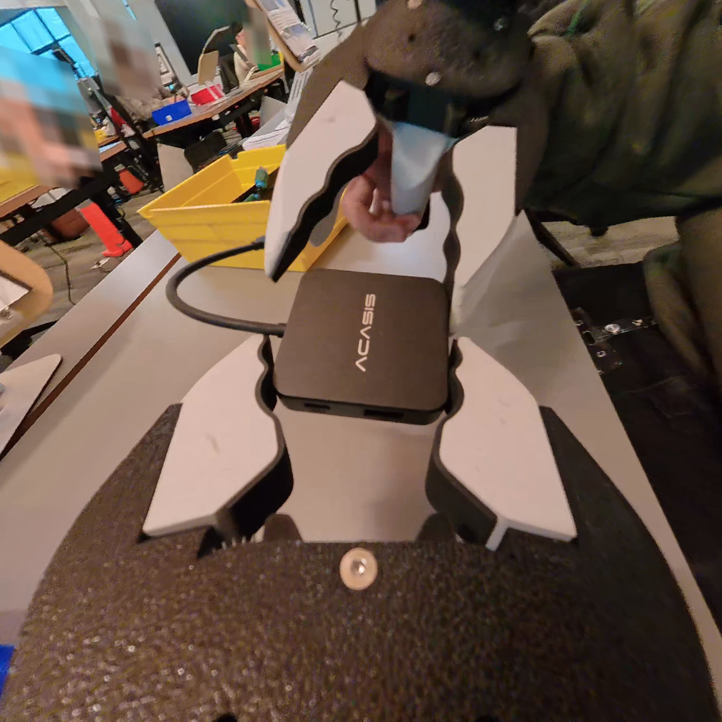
how far is the spot at pixel (338, 113) from the spot at pixel (434, 284) in real life about 8.8 centimeters
How far does the spot at pixel (668, 278) sit from the spot at pixel (536, 126)? about 23.6 centimeters
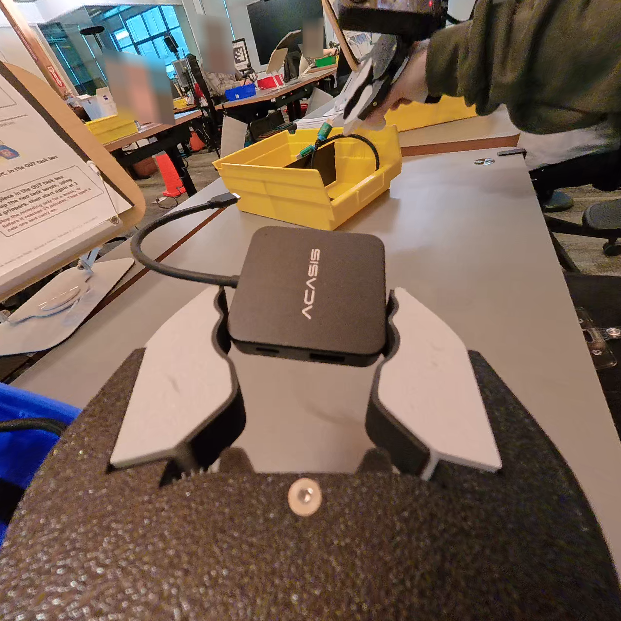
how far is the spot at pixel (420, 335) from the spot at pixel (378, 51) in real life about 48.8 centimeters
How far does the spot at pixel (88, 134) sit from the spot at pixel (491, 530)? about 58.1 centimeters
